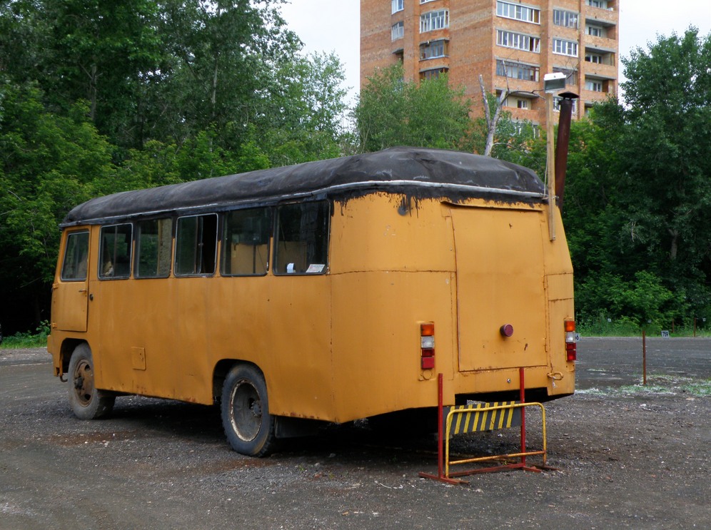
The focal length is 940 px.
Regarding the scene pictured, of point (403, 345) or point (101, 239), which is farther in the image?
point (101, 239)

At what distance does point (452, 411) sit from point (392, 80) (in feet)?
199

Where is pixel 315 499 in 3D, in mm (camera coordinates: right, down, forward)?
(-320, 1896, 7594)

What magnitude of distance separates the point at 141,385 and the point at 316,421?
9.65ft

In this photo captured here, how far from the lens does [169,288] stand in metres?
11.1

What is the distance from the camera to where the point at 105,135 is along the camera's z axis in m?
39.5

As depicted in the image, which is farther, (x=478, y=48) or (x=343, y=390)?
(x=478, y=48)

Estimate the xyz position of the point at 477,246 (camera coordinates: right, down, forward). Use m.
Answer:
(1.17, -0.18, 8.98)

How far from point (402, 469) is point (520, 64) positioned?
73.9 meters

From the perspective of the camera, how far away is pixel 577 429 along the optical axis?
1155 centimetres

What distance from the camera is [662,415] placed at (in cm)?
1297

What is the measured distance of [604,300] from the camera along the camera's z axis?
44.5 metres

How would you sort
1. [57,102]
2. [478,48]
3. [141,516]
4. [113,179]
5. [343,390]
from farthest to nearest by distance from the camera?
[478,48], [57,102], [113,179], [343,390], [141,516]

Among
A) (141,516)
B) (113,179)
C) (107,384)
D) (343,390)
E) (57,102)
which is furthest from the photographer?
(57,102)

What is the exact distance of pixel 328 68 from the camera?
72188 mm

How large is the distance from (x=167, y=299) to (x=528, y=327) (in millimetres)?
4373

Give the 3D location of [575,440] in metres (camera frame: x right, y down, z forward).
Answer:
(2.50, 1.99, 10.67)

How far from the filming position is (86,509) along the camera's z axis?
24.3 feet

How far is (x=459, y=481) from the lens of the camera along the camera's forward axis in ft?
26.6

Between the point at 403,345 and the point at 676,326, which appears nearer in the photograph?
the point at 403,345

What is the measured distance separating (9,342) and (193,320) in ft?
80.0

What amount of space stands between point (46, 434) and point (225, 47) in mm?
34035

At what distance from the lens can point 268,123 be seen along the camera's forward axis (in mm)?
44500
